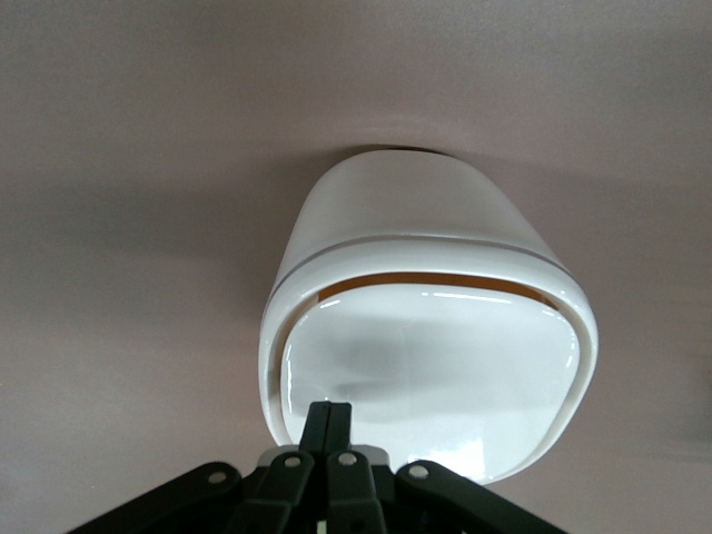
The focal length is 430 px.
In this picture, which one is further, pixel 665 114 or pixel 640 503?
pixel 640 503

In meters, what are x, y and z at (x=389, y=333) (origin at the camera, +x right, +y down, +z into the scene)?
(0.010, 0.023, 0.150)

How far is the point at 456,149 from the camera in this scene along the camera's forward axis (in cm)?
25.3

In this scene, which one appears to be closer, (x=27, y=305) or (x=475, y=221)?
(x=475, y=221)

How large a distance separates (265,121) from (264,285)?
0.382 feet

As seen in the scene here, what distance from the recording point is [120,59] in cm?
23.0

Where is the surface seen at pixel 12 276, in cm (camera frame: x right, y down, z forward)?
(-25.3, 0.6, 30.8)

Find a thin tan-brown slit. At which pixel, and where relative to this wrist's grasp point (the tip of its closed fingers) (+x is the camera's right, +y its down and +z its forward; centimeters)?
[434,279], offset (3.4, -4.9, -1.5)

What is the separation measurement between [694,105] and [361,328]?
0.768 feet

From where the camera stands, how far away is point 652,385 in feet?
1.172

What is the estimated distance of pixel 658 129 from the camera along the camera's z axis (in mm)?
244

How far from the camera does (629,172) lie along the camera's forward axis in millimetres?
259

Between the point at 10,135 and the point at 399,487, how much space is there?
0.297 metres

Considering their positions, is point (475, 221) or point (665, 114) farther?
point (665, 114)

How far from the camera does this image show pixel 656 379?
0.354m

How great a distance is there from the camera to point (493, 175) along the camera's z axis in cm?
26.1

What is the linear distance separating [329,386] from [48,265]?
0.257m

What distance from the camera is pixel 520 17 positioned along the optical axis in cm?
21.6
